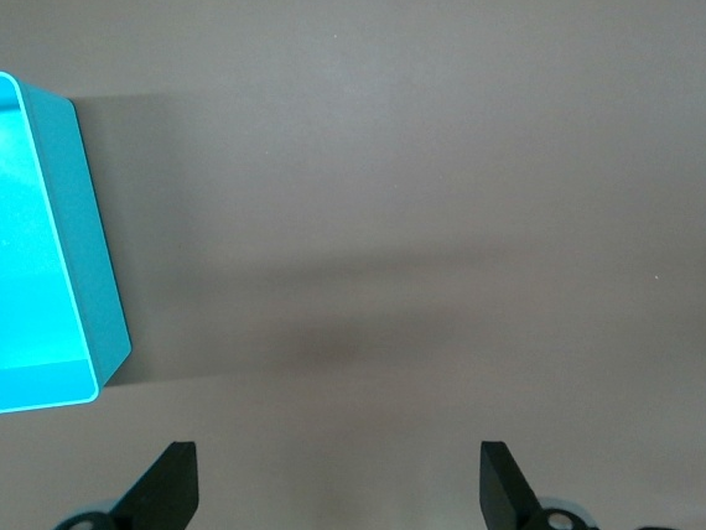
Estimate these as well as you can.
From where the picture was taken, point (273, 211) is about 556 millimetres away.
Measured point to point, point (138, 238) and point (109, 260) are 43 millimetres apart.
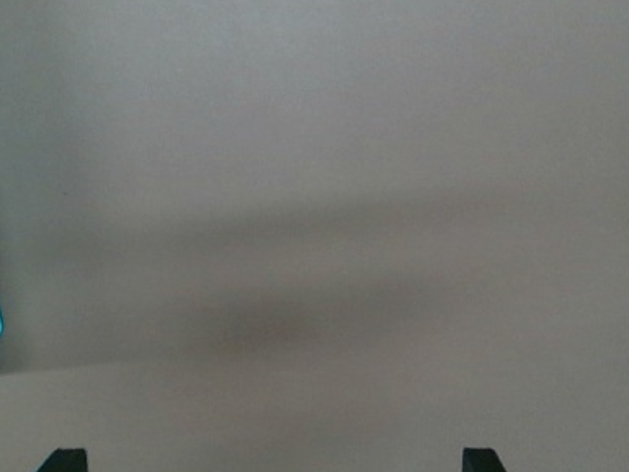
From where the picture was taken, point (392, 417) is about 631 millimetres away.
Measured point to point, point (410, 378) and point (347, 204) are 185 millimetres apart.
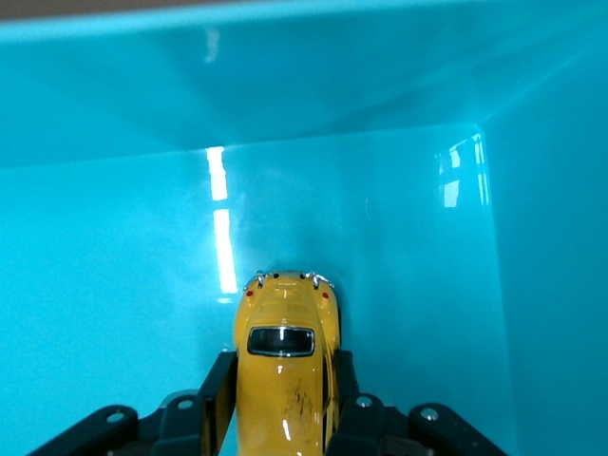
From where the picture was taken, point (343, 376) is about 136 millimetres away.
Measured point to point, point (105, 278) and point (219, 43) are 143 millimetres apart.
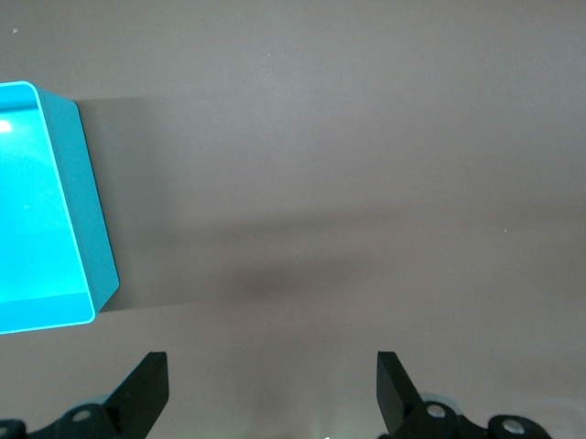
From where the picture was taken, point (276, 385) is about 647 millimetres away.
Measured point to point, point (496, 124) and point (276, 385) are 579 millimetres apart.
